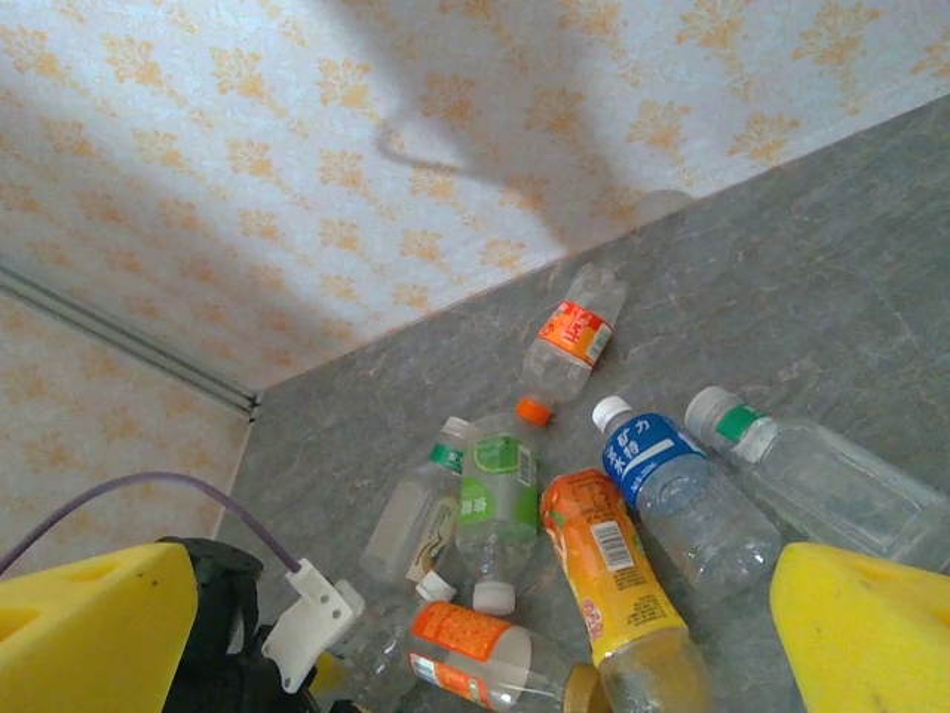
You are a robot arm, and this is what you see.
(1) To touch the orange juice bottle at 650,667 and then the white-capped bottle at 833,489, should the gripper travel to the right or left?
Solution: right
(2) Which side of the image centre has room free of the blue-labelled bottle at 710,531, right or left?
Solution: left
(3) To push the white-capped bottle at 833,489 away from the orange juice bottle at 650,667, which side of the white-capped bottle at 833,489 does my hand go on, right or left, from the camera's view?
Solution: left
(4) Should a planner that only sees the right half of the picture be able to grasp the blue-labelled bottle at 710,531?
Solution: yes
